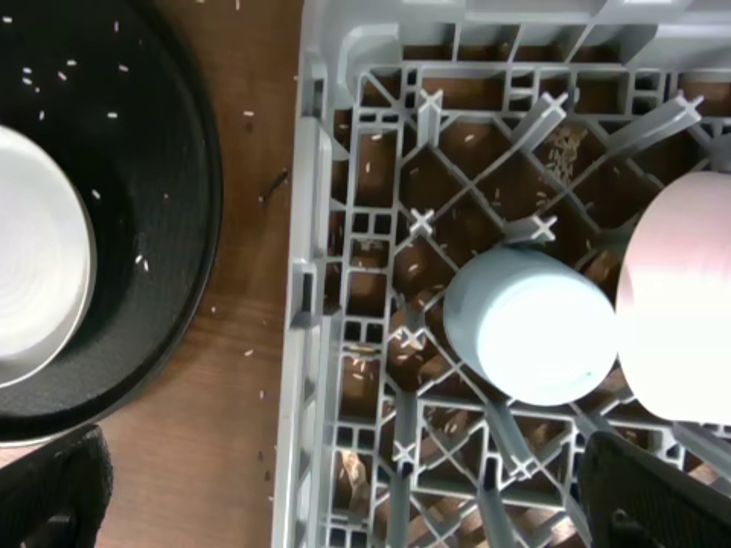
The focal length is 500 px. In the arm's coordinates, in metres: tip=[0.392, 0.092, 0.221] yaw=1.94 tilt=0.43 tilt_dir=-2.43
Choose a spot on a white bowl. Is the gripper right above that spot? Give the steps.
White bowl: at (23, 259)
Going straight down, the gripper lands at: (392, 322)
Error right in the picture ≈ -0.269 m
Error up in the picture ≈ 0.037 m
Picture right, in the arm's axes = (cos(yaw), sin(yaw)) = (cos(1.94), sin(1.94)) = (-0.361, 0.933)
Picture up, in the arm's axes = (-sin(yaw), cos(yaw)) = (-0.933, -0.361)
Move = error right · picture right + error up · picture up = -0.269 · (-0.361, 0.933) + 0.037 · (-0.933, -0.361) = (0.063, -0.264) m
Goal = tip + move = (0.392, 0.092) + (0.063, -0.264) = (0.455, -0.172) m
Distance to move = √(0.063² + (-0.264)²) = 0.271 m
Lined up (within 0.02 m)? 0.271 ≥ 0.02, so no
